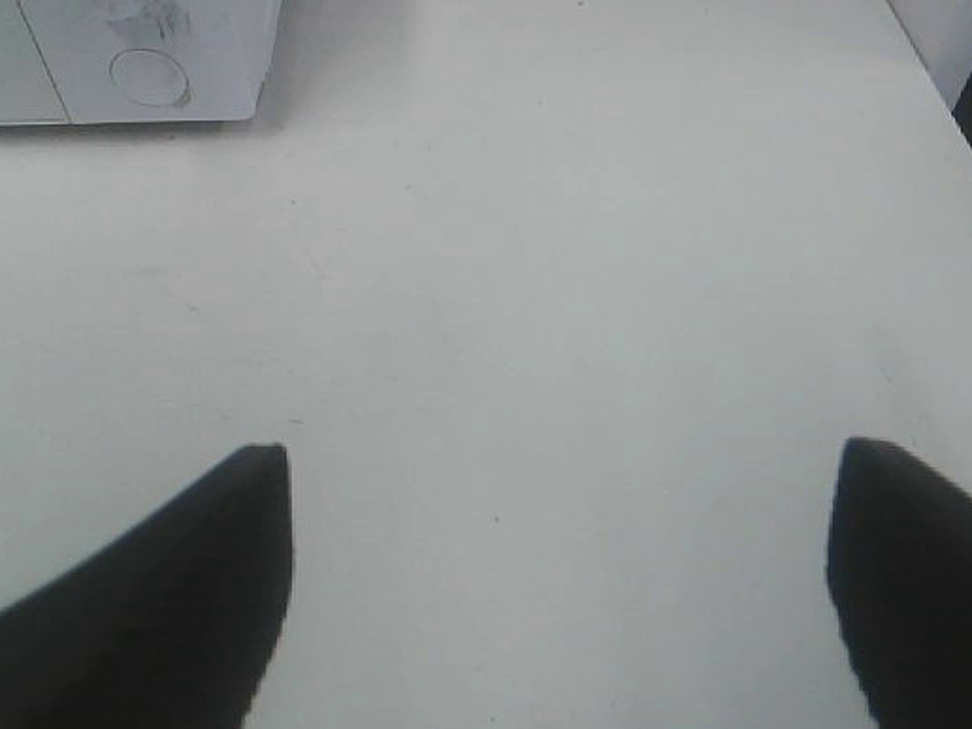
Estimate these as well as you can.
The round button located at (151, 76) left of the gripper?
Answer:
Yes.
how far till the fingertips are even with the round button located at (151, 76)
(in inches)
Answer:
14.9 inches.
